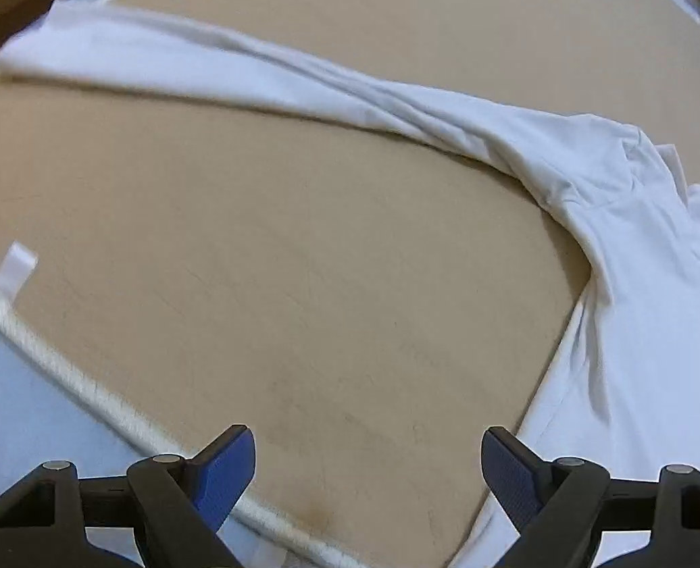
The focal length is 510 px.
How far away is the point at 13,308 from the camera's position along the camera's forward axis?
25.0 centimetres

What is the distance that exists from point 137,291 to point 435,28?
44.9 cm

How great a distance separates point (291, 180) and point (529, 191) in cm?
20.7

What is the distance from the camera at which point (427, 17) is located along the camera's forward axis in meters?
0.53

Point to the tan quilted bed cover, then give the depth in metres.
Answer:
[251,268], 0.316 metres

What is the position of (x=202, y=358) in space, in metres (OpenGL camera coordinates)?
(-0.087, -0.043, -0.282)

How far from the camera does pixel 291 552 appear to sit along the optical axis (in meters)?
0.25

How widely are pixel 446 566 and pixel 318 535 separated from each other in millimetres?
85

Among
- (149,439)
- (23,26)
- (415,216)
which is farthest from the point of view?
(23,26)

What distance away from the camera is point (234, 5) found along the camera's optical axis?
44.3 centimetres

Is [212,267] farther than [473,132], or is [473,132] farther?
[473,132]

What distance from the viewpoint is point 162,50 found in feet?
1.16

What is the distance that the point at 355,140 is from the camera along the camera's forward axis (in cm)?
38.5

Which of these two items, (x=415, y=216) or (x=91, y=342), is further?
(x=415, y=216)

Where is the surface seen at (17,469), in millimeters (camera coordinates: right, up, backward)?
(-181, -97, -212)

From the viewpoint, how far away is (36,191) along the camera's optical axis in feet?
0.95

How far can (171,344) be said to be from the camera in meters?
0.28

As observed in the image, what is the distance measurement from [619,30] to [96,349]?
95.0cm
